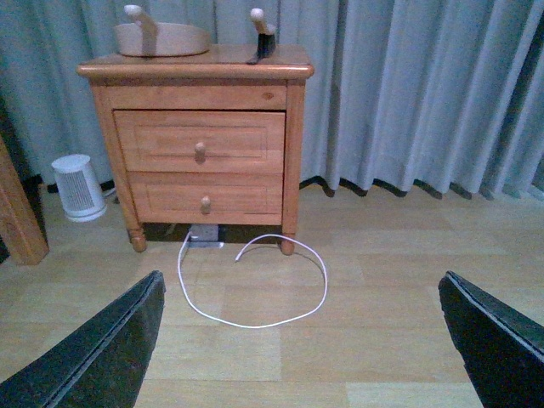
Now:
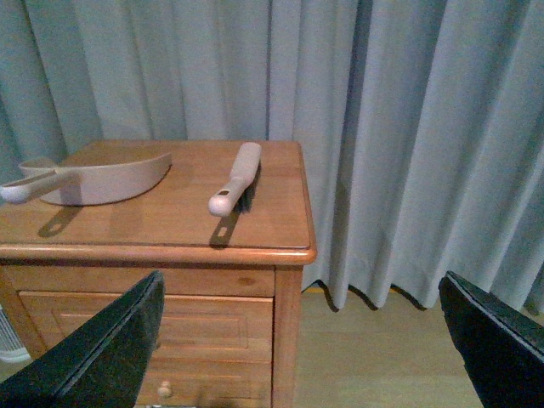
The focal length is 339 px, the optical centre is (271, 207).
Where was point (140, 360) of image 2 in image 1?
on the gripper
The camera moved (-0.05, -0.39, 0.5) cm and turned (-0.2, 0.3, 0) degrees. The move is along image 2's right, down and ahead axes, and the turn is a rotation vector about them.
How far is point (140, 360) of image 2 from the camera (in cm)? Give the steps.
Match in image 1: it moves with the camera, so can't triangulate
Depth by eye ~ 8.6 cm
